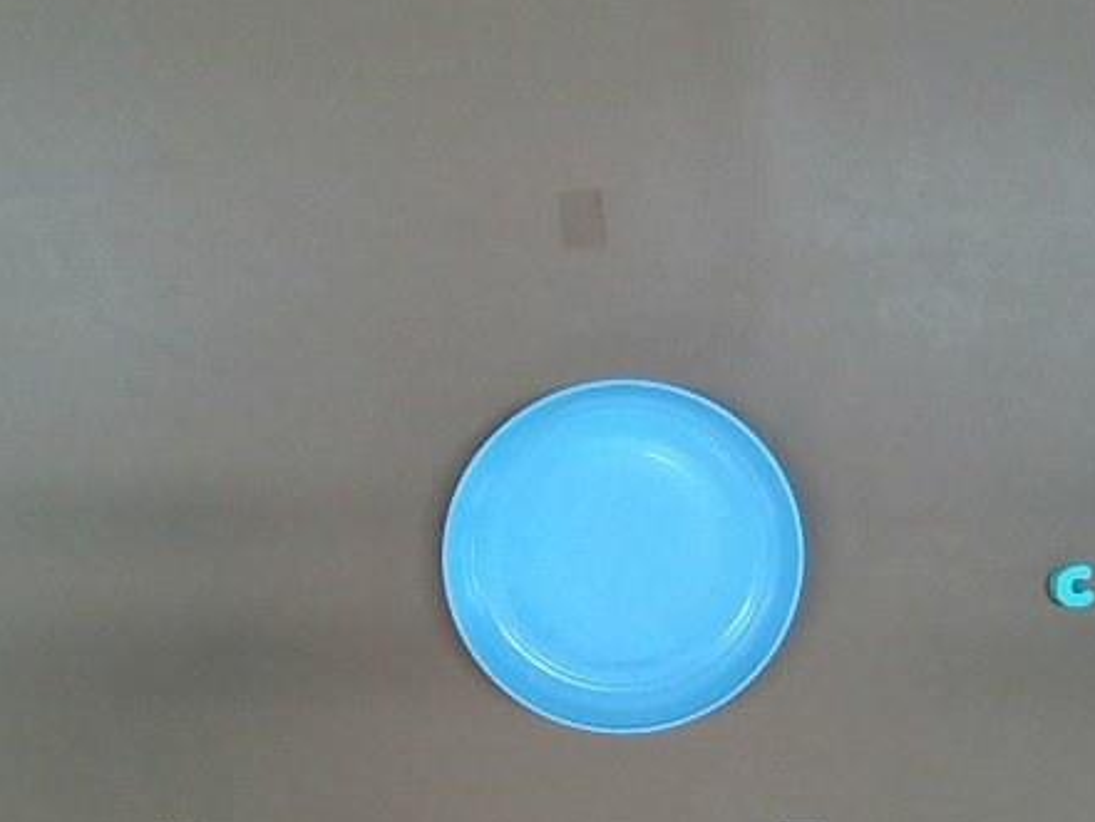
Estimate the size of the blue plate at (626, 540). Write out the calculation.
Physical size ~ 19.7 cm
Opposite edges: (443, 556), (803, 556)
Size in the image = 803 - 443 = 360 px
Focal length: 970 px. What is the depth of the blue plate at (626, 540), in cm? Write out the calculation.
Depth = focal length * physical size / size in the image = 970 * 19.7 / 360 = 53.1 cm
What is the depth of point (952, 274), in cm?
52.9
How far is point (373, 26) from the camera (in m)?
0.510
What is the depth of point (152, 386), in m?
0.538
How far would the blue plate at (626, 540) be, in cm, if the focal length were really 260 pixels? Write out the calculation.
Depth = focal length * physical size / size in the image = 260 * 19.7 / 360 = 14.2 cm
